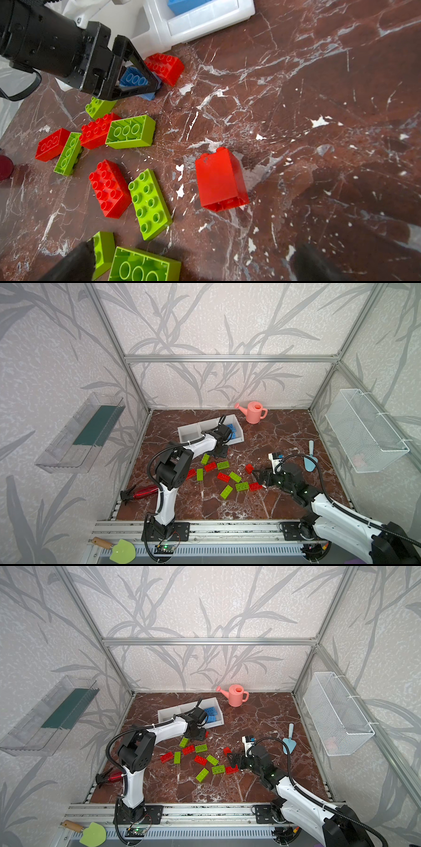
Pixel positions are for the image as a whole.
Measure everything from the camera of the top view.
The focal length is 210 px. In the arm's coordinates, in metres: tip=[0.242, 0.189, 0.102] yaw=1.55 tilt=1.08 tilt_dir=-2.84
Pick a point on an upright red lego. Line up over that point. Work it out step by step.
Upright red lego: at (220, 179)
Spot straight below the gripper: (248, 255)
Offset right in the picture ~ -0.007 m
Offset up in the picture ~ 0.049 m
Picture right, in the arm's axes = (cos(yaw), sin(yaw)) = (cos(1.55), sin(1.55)) = (0.021, 1.000)
Picture up, in the arm's axes = (-sin(yaw), cos(yaw)) = (-1.000, 0.021)
Move = offset right * picture right + offset up * picture up = -0.007 * (0.021, 1.000) + 0.049 * (-1.000, 0.021) = (-0.049, -0.006) m
Goal = tip + move = (0.242, 0.189) + (-0.049, -0.006) = (0.193, 0.183) m
Length of the move = sqrt((-0.049)**2 + (-0.006)**2) = 0.049 m
Lined up before moving (within 0.02 m)? 0.049 >= 0.02, so no
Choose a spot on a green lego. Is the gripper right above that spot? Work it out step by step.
Green lego: at (142, 277)
Spot straight below the gripper: (248, 255)
Offset right in the picture ~ -0.088 m
Offset up in the picture ~ -0.014 m
Picture right, in the arm's axes = (cos(yaw), sin(yaw)) = (cos(1.55), sin(1.55)) = (0.021, 1.000)
Picture up, in the arm's axes = (-sin(yaw), cos(yaw)) = (-1.000, 0.021)
Move = offset right * picture right + offset up * picture up = -0.088 * (0.021, 1.000) + (-0.014) * (-1.000, 0.021) = (0.012, -0.088) m
Goal = tip + move = (0.242, 0.189) + (0.012, -0.088) = (0.254, 0.101) m
Length of the move = sqrt(0.012**2 + (-0.088)**2) = 0.089 m
Lined up (within 0.02 m)? 0.089 >= 0.02, so no
